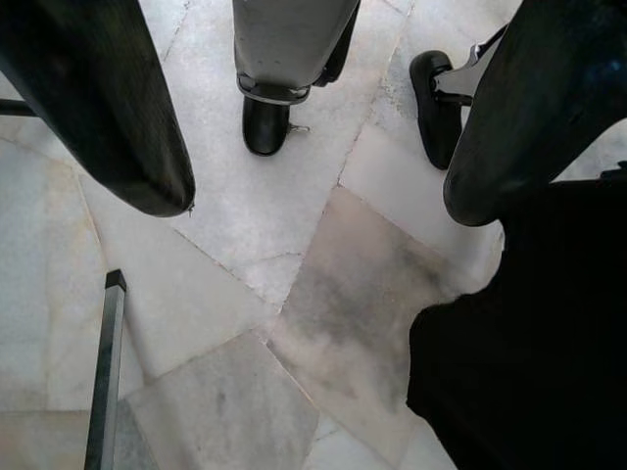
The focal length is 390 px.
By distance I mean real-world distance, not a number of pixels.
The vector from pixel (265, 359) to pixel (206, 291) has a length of 14.9 cm.
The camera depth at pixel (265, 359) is 64.3 cm.
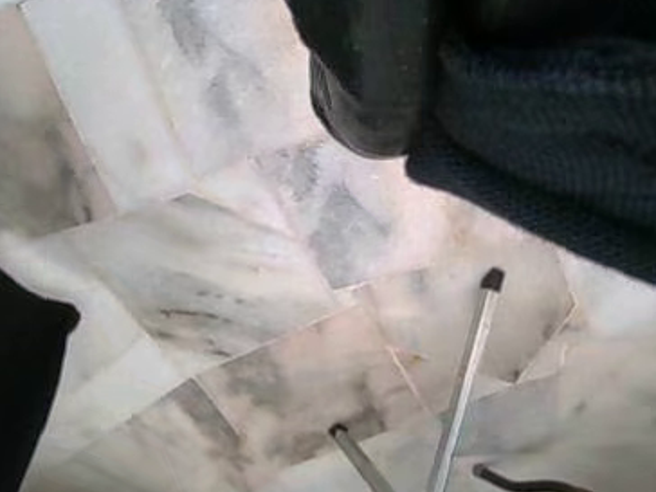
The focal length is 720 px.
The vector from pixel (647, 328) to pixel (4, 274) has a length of 93.1 cm.
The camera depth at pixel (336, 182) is 93.0 cm.
